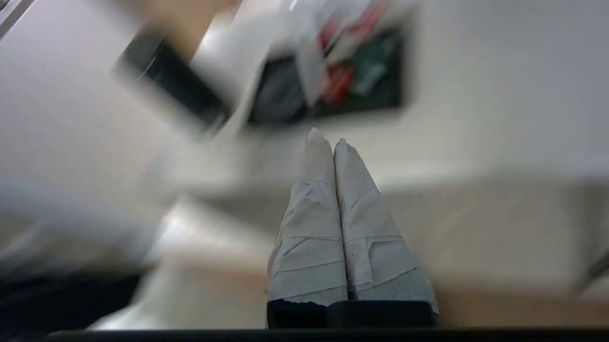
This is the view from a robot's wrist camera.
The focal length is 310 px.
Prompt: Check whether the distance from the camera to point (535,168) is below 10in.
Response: Nope

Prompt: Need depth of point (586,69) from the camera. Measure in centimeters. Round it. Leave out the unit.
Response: 40

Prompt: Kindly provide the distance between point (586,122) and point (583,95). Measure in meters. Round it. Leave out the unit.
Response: 0.04

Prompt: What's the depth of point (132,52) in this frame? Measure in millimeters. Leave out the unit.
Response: 576

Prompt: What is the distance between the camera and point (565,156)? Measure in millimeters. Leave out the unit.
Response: 368

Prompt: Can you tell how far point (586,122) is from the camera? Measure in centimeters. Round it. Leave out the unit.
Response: 38

